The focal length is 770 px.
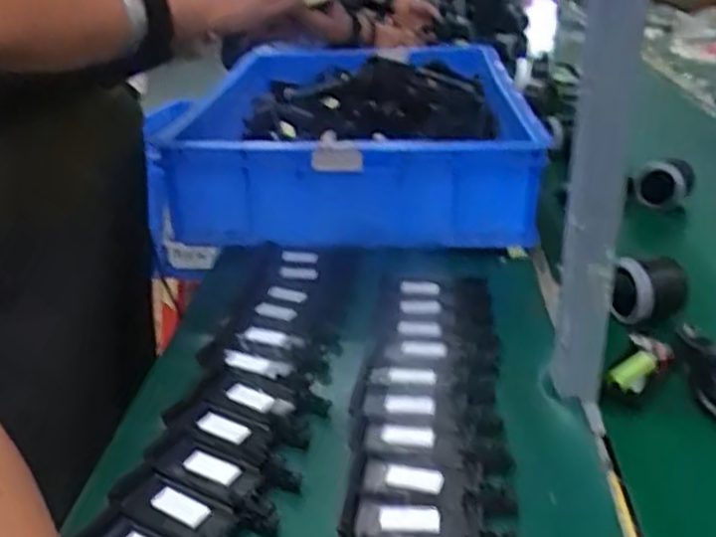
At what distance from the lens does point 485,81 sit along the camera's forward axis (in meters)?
1.177

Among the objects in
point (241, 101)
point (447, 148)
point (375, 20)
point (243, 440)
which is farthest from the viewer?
point (375, 20)

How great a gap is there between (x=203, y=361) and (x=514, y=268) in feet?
1.126

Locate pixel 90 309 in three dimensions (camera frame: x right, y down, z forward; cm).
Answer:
(-24.2, 3.7, 69.3)

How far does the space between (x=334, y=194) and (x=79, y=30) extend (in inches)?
12.96

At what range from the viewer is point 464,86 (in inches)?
48.47

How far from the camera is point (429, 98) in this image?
4.142 feet

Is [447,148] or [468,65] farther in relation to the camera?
[468,65]

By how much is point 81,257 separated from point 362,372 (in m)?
0.279

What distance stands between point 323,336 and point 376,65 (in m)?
0.802

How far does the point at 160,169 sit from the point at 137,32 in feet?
0.790

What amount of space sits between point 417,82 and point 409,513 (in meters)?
0.957

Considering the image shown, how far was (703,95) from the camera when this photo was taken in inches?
63.34

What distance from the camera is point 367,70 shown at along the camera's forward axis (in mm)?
1332

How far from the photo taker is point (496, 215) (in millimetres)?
831

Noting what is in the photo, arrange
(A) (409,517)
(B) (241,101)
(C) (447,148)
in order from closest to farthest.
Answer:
(A) (409,517)
(C) (447,148)
(B) (241,101)

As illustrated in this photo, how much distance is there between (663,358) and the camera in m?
0.645

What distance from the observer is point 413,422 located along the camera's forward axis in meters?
0.548

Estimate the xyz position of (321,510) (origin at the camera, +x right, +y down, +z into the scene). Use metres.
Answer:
(-0.023, 0.153, 0.483)

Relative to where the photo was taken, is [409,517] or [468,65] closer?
[409,517]

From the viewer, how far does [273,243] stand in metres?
0.859

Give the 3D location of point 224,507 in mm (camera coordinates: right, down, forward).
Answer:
(-83, 148, 474)

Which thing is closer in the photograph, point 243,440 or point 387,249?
point 243,440
